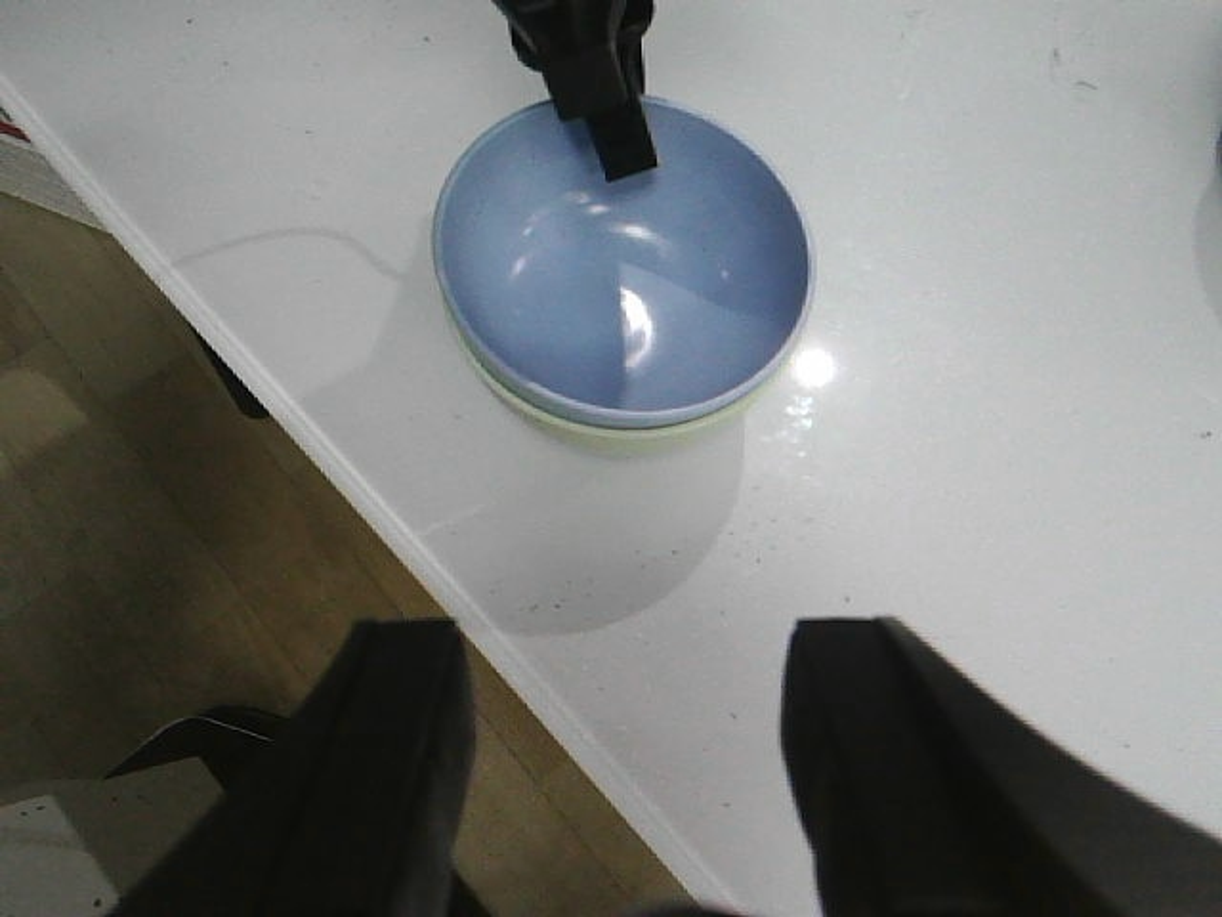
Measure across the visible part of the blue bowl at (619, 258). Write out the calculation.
Actual size ~ 13.2 cm
Opposite edges: (436, 268), (808, 261)
Apparent size = sqrt((808 - 436)**2 + (268 - 261)**2) = 372 px
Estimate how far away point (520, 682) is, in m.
0.334
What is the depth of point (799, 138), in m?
0.452
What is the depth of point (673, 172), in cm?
37.3
